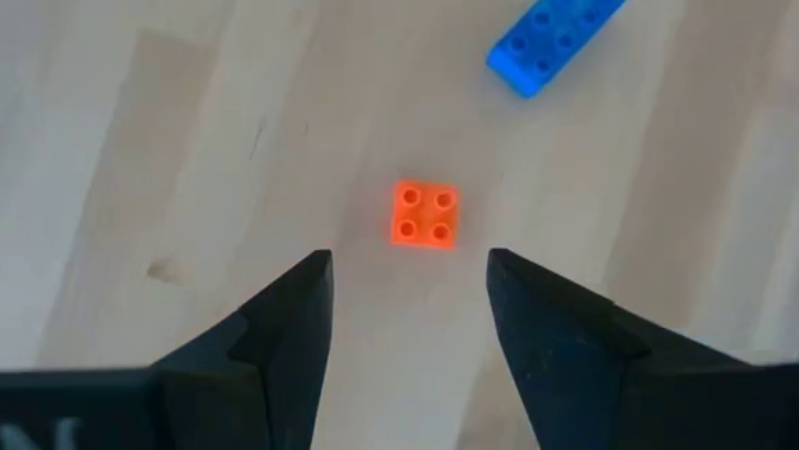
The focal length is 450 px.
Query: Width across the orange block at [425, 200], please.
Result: About 32 mm across.
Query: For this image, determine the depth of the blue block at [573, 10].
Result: Looks like 221 mm.
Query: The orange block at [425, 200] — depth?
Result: Looks like 224 mm.
